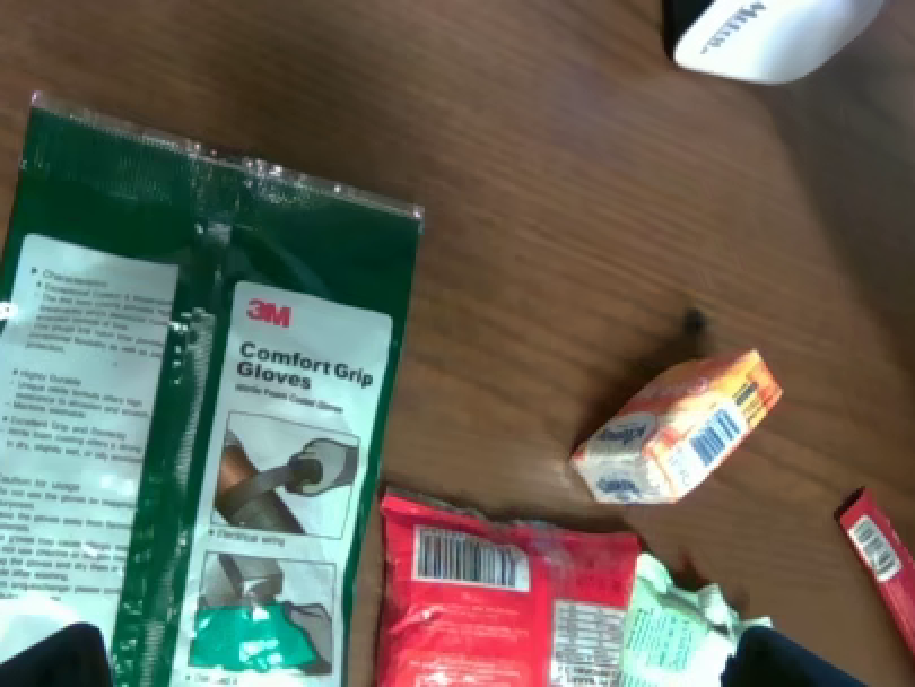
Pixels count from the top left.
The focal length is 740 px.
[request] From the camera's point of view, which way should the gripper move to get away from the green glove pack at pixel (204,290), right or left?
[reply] Right
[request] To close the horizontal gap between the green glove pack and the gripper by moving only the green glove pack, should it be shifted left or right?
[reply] Right
